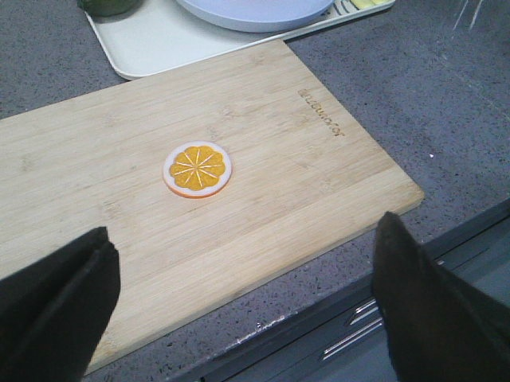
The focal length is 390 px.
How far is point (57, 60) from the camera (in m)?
0.431
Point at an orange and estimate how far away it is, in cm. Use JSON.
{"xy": [197, 169], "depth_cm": 32.7}
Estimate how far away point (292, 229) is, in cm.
30.1
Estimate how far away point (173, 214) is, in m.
0.305
